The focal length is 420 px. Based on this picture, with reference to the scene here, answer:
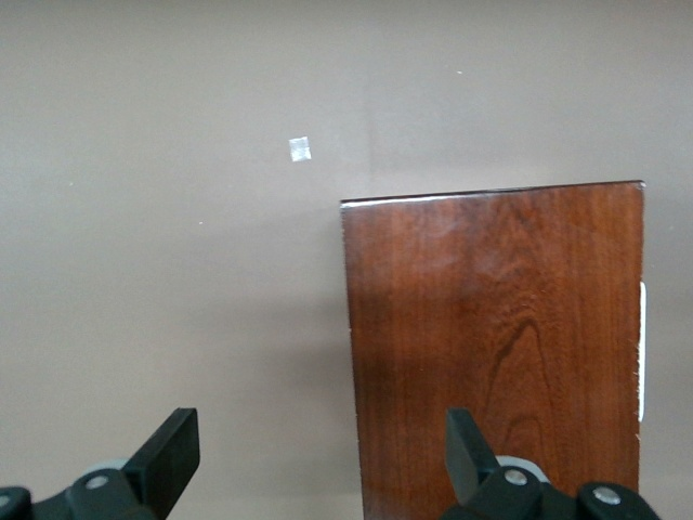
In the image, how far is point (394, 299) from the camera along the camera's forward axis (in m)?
0.365

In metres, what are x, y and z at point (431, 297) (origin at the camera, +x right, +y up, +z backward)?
(0.071, -0.028, -0.364)

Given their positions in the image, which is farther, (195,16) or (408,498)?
(195,16)

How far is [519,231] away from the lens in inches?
14.03

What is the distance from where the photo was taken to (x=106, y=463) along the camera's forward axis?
24.26 inches

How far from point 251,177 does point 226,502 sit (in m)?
0.478

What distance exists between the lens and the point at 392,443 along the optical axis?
0.382m

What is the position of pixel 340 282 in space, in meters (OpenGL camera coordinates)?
(-0.013, -0.024, -0.578)

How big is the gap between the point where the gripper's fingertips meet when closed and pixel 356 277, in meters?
0.206

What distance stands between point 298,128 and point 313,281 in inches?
8.05

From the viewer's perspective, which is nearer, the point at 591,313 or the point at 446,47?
the point at 591,313

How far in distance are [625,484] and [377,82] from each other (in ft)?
1.694

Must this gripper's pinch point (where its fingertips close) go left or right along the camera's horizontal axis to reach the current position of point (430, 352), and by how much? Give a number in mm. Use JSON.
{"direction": "right", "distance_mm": 81}

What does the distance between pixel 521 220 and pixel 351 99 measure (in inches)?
11.76

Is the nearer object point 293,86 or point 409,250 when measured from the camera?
point 409,250

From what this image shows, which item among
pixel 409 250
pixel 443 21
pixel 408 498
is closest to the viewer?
pixel 409 250

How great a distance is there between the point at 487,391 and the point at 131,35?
603 mm

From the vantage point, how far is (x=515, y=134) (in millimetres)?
550

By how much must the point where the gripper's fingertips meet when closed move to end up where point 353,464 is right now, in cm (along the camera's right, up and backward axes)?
(1.6, -22.9, -44.6)

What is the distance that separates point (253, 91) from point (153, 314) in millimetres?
335

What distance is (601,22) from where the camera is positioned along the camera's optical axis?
0.531 meters

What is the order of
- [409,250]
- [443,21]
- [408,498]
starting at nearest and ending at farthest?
[409,250] → [408,498] → [443,21]

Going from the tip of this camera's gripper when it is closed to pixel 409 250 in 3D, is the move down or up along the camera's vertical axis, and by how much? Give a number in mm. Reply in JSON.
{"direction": "up", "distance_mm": 74}

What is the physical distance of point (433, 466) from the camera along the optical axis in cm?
38.4

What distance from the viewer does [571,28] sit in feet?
1.746

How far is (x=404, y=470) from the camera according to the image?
1.263ft

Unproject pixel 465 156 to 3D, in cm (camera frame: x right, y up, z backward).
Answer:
(15.3, 14.3, -55.5)
